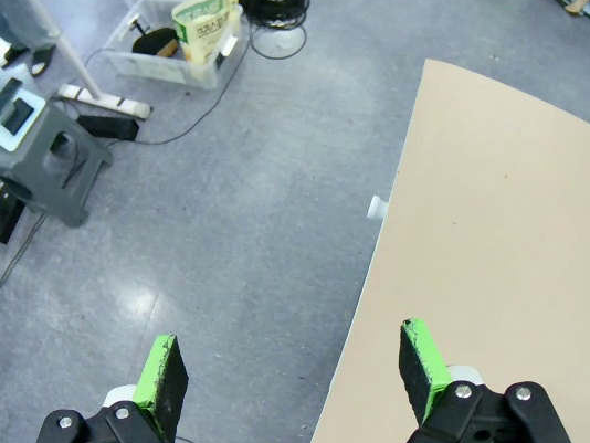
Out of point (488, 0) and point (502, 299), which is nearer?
point (502, 299)

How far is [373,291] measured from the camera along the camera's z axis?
1.289ft

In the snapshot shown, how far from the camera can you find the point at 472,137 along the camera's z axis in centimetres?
45.4

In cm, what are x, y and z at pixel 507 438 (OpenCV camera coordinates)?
(5.5, 5.6, 8.3)

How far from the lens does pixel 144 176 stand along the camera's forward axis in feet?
5.026

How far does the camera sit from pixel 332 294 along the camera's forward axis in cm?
133.7

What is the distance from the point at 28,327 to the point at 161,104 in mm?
1113

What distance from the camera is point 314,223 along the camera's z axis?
1424 mm

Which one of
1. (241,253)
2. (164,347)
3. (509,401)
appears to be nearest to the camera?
(509,401)

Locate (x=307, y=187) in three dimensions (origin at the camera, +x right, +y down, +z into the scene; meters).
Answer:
(0.046, -0.128, 1.473)

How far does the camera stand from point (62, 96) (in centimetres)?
164.7

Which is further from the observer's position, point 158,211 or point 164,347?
point 158,211

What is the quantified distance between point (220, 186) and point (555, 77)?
167.2 centimetres

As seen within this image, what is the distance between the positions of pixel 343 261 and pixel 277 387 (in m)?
0.487

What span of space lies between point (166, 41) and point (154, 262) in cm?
96.0

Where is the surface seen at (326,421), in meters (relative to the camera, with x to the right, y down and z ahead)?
(0.028, 0.189, 0.344)

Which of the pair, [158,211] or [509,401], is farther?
[158,211]

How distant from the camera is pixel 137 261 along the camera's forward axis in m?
1.420

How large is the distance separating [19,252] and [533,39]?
8.846 ft

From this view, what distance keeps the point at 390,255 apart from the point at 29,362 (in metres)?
1.598

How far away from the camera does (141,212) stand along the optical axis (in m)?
1.482

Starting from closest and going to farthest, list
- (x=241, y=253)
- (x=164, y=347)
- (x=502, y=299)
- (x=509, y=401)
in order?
(x=509, y=401) → (x=164, y=347) → (x=502, y=299) → (x=241, y=253)

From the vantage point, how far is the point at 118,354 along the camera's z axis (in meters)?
1.312
